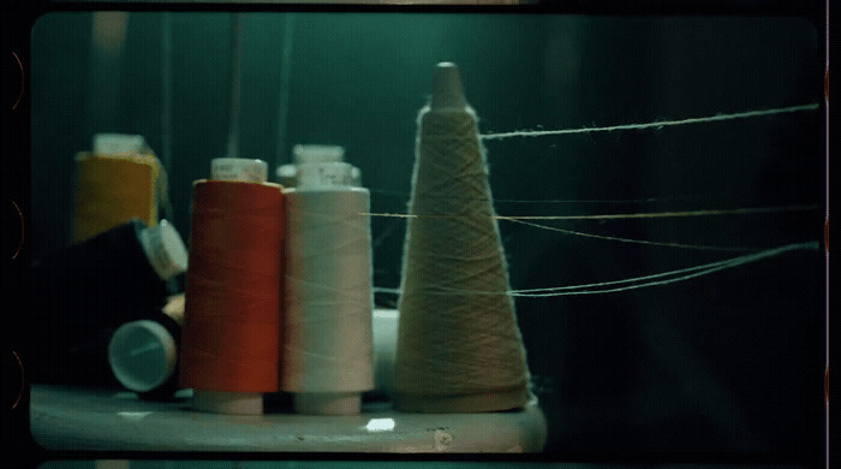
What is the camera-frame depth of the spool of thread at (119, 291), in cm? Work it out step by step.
Opposite edges: (110, 228), (110, 383)
True size across the line of sight ≈ 12.3 cm
Size in the image = 383 − 228 = 155 px
Focal length ≈ 710 px
Distance = focal length × true size ÷ size in the image = 710 × 12.3 ÷ 155 = 56.3 cm
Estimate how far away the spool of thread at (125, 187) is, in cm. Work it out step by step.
Opposite edges: (100, 133), (100, 233)
True size across the line of sight ≈ 8.9 cm
Size in the image = 233 − 133 = 100 px
Distance = focal length × true size ÷ size in the image = 710 × 8.9 ÷ 100 = 63.2 cm
